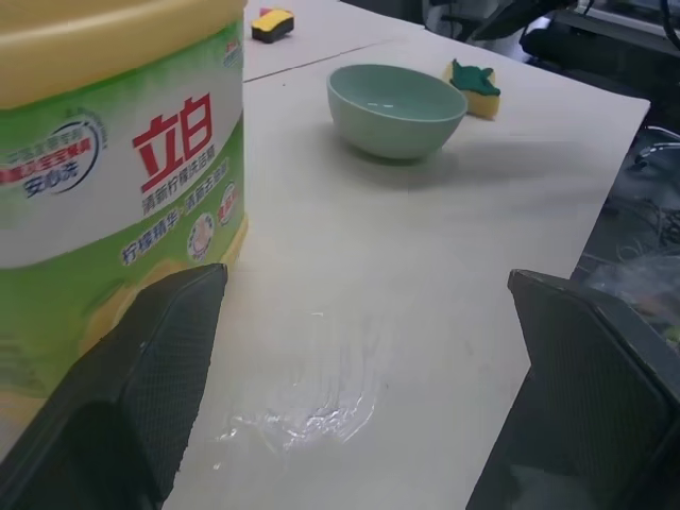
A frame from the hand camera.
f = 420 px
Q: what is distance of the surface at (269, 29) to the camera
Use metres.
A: The depth is 0.546 metres.
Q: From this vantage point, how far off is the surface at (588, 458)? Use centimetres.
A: The depth is 7.0 centimetres.
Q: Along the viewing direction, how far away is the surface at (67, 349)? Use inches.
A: 5.3 inches or so.
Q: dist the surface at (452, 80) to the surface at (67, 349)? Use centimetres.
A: Approximately 45.5 centimetres.
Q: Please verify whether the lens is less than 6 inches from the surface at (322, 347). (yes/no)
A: no
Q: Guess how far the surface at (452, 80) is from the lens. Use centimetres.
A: Looks like 46.5 centimetres.
